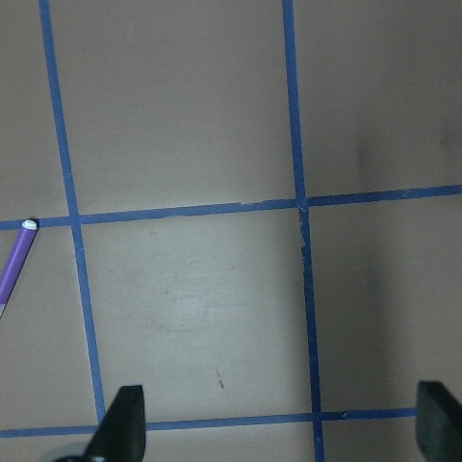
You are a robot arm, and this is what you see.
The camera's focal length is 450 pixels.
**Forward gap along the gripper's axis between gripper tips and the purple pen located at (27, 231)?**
Looks like 31 cm.

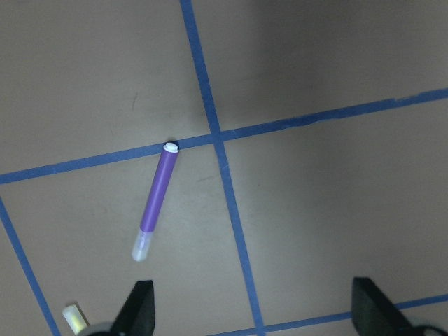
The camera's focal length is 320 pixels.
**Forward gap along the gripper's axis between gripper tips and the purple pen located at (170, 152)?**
Looks like 16 cm.

